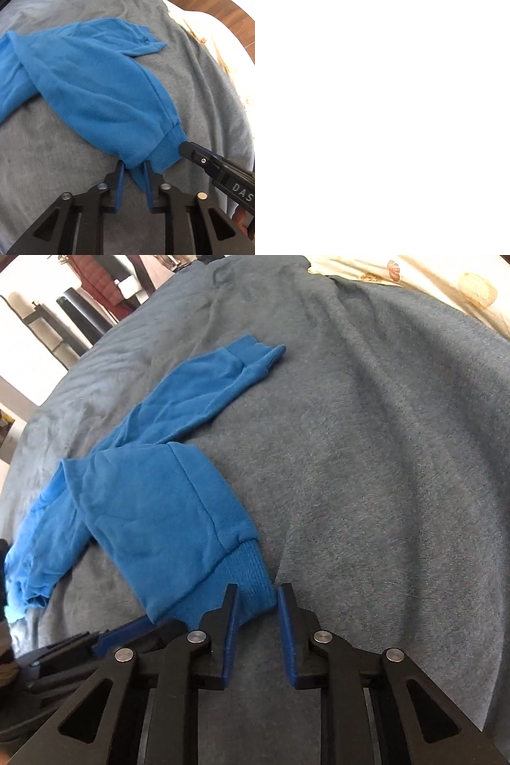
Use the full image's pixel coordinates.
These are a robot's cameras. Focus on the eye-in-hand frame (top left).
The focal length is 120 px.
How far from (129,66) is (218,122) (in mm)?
195

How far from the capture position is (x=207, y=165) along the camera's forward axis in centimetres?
9.3

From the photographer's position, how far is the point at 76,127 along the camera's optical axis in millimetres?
112

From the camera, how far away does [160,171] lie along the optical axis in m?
0.116

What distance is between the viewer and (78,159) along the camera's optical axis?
0.111 m

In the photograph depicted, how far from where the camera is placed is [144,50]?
19.1 centimetres

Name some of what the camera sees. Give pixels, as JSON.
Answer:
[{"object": "grey blanket", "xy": [27, 156]}]

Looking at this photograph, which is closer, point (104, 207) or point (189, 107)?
point (104, 207)

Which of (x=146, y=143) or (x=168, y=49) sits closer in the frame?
(x=146, y=143)

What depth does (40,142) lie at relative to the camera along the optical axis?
10.0cm

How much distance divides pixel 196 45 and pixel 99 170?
15.28 inches

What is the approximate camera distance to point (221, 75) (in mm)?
231

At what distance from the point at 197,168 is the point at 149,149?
8.2cm

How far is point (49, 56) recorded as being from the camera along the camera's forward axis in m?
0.111

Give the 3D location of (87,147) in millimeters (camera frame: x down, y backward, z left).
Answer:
(20, -116, 40)

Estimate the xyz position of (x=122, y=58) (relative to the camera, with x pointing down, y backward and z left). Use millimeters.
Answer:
(-87, -134, 7)

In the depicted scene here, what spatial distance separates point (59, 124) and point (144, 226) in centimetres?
14.9

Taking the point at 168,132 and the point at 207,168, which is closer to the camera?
the point at 207,168
